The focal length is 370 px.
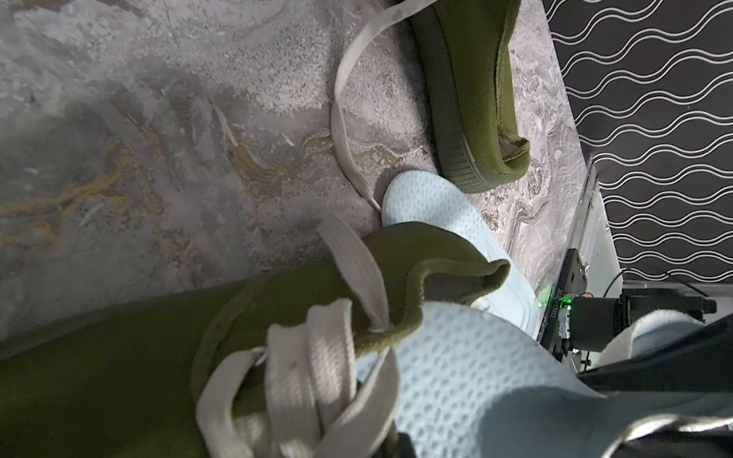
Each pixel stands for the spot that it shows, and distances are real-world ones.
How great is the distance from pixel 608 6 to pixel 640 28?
1.98 inches

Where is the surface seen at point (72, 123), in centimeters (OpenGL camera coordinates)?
(-10.3, 3.4, -13.7)

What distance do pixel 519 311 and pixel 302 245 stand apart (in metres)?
0.272

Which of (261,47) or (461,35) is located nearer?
(261,47)

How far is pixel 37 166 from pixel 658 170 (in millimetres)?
719

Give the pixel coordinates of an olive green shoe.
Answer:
(45, 420)

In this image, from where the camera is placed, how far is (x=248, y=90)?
18.4 centimetres

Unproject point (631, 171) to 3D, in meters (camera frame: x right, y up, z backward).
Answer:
(0.438, 0.089, -0.580)

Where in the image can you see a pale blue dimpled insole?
[468,420]

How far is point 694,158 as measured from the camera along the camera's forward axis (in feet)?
1.702

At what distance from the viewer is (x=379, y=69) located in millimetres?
249

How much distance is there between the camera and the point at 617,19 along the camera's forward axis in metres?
0.485

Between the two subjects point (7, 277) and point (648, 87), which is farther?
point (648, 87)

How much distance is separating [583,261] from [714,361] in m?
0.428

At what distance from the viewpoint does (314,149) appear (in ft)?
0.681

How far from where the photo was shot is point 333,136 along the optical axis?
215 millimetres

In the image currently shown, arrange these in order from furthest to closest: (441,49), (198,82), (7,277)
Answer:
(441,49) > (198,82) > (7,277)

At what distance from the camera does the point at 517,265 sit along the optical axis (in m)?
0.380

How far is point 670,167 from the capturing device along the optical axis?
544mm
